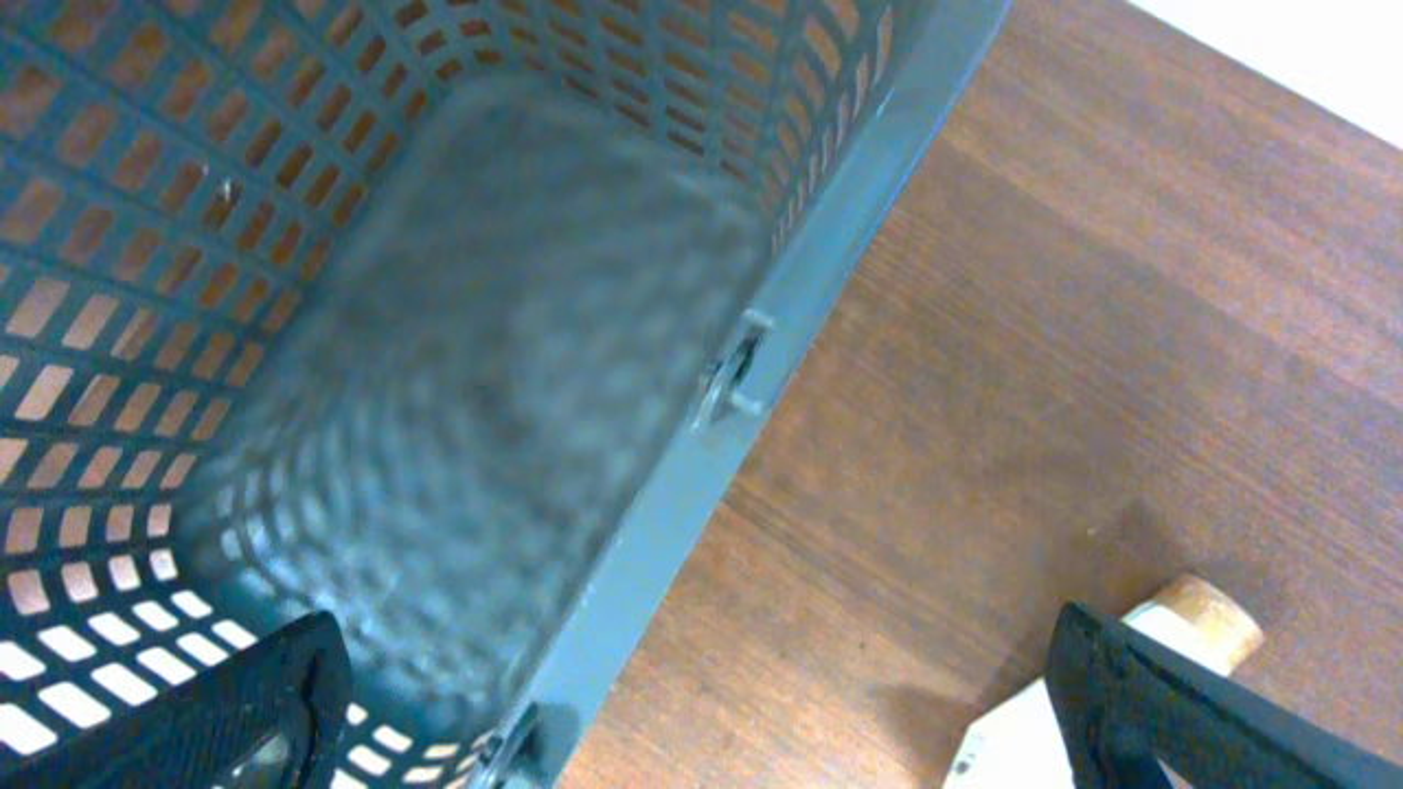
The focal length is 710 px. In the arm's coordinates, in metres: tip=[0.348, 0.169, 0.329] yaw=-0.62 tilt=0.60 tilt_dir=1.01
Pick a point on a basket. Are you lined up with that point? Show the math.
Basket: at (430, 242)
Spot straight below the gripper: (728, 533)
Gap right in the picture: about -0.178 m
Gap up in the picture: about 0.172 m
Picture right, in the arm's axes = (cos(yaw), sin(yaw)) = (cos(-0.62), sin(-0.62)) = (0.814, -0.581)
Picture up, in the arm's axes = (-sin(yaw), cos(yaw)) = (0.581, 0.814)
Move = gap right * picture right + gap up * picture up = -0.178 * (0.814, -0.581) + 0.172 * (0.581, 0.814) = (-0.045, 0.243) m
New position = tip + move = (0.348, 0.169) + (-0.045, 0.243) = (0.303, 0.412) m
Length of the move = sqrt((-0.045)^2 + 0.243^2) = 0.247 m
Lined up (within 0.02 m)? 0.247 >= 0.02, so no
